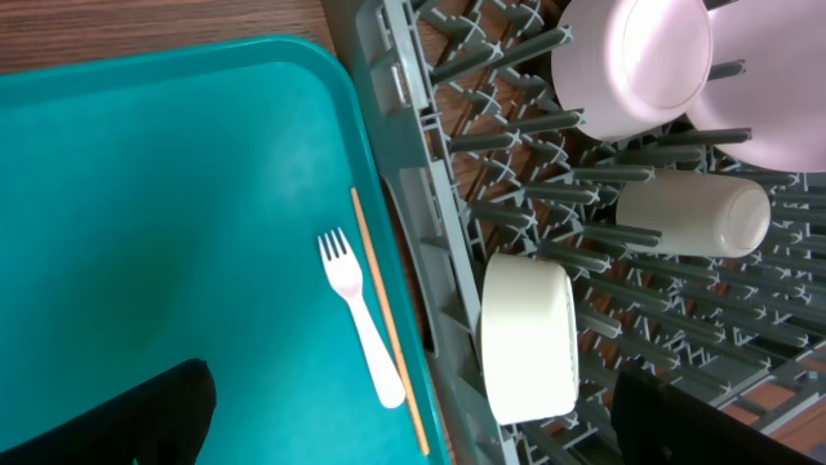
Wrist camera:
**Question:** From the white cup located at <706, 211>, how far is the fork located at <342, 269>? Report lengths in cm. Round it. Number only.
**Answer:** 27

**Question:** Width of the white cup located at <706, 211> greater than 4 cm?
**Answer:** yes

